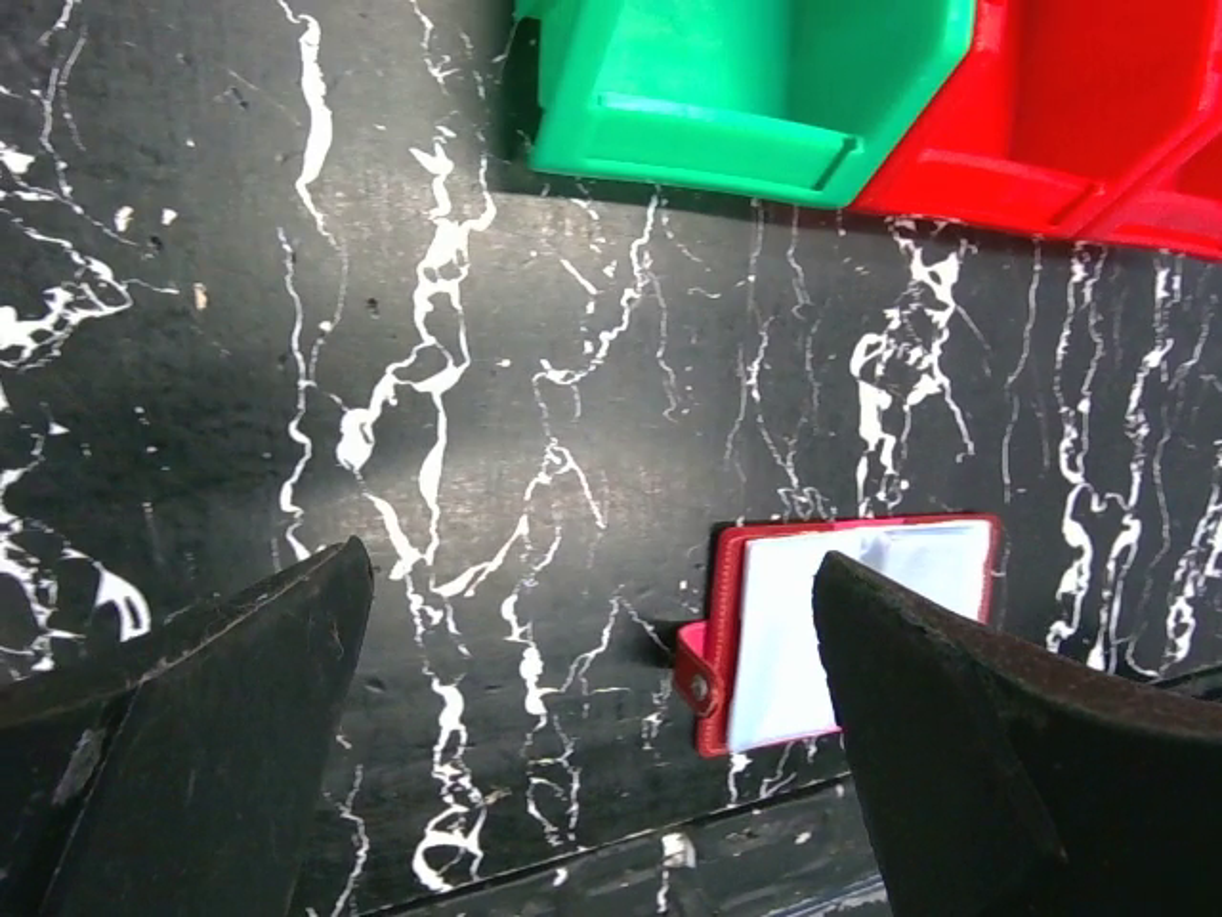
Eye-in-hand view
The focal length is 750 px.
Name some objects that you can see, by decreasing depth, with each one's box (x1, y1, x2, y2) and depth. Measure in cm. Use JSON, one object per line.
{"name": "red and white card holder", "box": [674, 514, 1001, 757], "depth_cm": 32.0}
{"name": "red plastic bin", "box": [853, 0, 1222, 237], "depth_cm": 31.2}
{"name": "green plastic bin", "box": [517, 0, 976, 208], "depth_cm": 27.6}

